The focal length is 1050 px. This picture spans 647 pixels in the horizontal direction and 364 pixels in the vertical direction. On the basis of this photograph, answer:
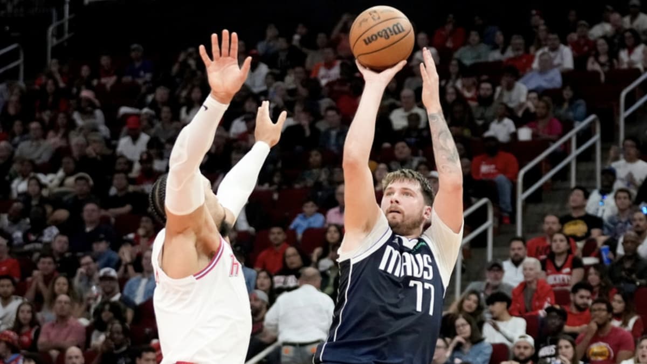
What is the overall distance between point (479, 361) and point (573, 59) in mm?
6881

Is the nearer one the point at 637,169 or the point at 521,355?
the point at 521,355

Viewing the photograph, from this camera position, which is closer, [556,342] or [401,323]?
[401,323]

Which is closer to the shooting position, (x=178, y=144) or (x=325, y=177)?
(x=178, y=144)

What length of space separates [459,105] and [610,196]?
2.95 meters

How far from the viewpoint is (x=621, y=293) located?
1002 centimetres

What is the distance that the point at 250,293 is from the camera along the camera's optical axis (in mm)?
11594

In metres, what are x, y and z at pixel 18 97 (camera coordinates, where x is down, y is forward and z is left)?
(-1.49, 18.39, 5.37)

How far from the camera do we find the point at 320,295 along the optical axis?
10.7 m

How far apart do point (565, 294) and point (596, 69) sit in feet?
16.3

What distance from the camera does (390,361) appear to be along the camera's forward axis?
4.57 m

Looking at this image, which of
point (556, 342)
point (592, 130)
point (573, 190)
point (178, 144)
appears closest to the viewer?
point (178, 144)

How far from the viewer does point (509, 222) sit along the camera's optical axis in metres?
13.0

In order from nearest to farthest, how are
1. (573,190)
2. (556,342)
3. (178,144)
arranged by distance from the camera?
(178,144) → (556,342) → (573,190)

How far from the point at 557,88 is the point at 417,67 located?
2.45 meters

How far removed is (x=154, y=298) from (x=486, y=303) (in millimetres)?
6293

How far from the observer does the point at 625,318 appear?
9883 mm

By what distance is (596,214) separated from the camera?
1191cm

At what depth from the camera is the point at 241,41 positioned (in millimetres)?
18828

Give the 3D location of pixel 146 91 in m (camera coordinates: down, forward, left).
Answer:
(-1.58, 18.31, 3.10)

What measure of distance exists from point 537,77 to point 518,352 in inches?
250

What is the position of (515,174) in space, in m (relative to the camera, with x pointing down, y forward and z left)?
(-0.09, 13.05, -2.40)

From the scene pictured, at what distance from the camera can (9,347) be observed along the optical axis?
1144 cm
